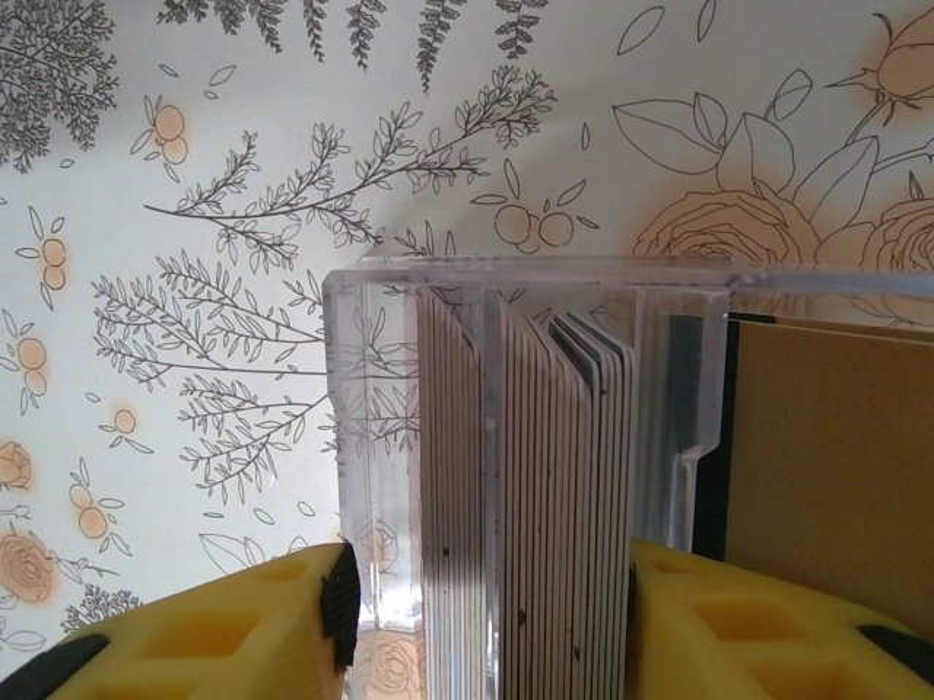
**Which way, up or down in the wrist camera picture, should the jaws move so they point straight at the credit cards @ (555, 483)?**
The gripper should go up.

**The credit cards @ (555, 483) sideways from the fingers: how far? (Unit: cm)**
Estimate: 0.9 cm right.

